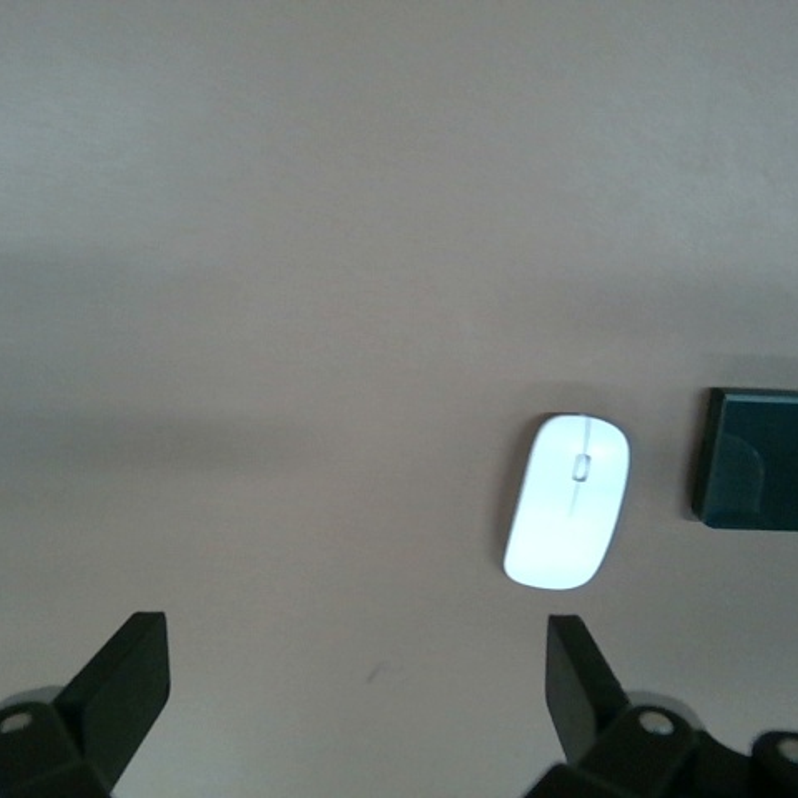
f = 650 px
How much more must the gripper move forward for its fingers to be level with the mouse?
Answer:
Approx. 20.0 cm
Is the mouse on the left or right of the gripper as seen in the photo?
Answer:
Right
